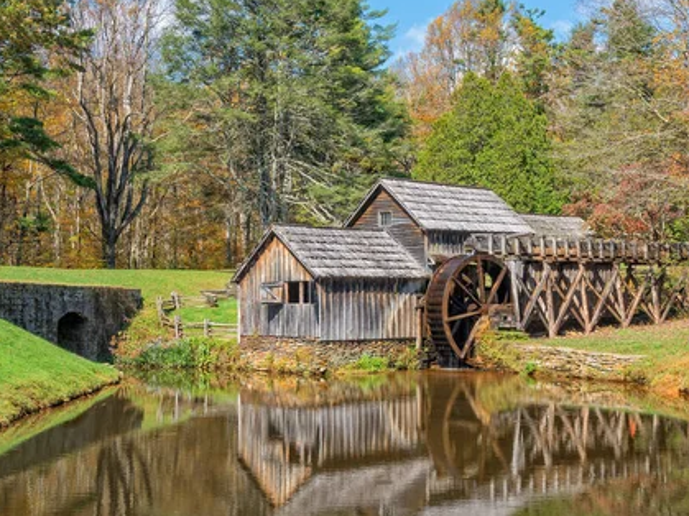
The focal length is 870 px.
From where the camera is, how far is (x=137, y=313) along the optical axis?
34.7m

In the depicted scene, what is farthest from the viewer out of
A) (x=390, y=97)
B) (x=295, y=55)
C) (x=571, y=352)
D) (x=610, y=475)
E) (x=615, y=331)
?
(x=390, y=97)

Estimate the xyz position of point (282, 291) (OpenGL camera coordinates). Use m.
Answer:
(-2.13, -1.15, -29.81)

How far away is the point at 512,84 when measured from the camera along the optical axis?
4564cm

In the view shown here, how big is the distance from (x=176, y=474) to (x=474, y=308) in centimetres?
1730

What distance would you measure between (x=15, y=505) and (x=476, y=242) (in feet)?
66.4

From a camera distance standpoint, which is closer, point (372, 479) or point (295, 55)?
point (372, 479)

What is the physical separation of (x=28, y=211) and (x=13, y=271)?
61.5ft

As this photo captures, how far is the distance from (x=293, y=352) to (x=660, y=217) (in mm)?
21944

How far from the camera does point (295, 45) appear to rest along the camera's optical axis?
4292 cm

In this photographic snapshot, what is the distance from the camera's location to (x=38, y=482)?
13.9 metres

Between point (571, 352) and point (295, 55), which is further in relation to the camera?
point (295, 55)

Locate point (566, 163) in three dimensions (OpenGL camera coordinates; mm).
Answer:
(11447, 4877, -44391)

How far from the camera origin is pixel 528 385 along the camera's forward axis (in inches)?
962

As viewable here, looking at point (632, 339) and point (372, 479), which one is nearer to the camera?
point (372, 479)

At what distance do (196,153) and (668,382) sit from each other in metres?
29.0

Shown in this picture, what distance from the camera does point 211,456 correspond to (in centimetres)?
1600

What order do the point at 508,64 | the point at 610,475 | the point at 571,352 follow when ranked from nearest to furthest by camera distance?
the point at 610,475
the point at 571,352
the point at 508,64

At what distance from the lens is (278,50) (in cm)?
4273

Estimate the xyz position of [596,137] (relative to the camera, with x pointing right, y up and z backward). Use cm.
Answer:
(1175, 565, -4016)

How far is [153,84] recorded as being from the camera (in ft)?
140

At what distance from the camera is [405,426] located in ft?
61.1

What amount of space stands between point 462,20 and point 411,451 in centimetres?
5172
